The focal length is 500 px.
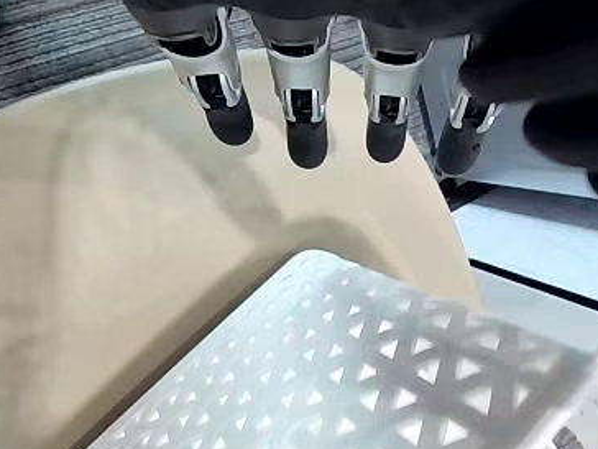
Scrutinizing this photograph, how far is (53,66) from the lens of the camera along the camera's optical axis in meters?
0.72

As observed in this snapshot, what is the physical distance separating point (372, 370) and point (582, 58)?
108 mm

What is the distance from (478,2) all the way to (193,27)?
71mm

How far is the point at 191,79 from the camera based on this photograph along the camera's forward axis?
143mm

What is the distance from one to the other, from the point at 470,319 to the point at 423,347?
16 mm

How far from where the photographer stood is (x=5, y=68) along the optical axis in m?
0.70

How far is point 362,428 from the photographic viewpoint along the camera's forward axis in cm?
12.6

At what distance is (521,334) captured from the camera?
12.1 cm

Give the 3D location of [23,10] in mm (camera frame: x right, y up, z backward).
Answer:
(-333, 265, -698)

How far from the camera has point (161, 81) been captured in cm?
19.5

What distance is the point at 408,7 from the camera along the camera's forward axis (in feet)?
0.22

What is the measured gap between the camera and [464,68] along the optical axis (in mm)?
70

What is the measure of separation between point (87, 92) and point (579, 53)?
0.568 feet

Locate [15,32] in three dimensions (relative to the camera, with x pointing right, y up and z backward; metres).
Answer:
(-0.342, 0.239, -0.700)

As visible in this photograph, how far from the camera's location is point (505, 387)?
0.366 ft

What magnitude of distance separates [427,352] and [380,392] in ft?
0.06

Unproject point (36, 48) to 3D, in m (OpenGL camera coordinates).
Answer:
(-0.322, 0.222, -0.708)

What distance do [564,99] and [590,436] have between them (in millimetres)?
138
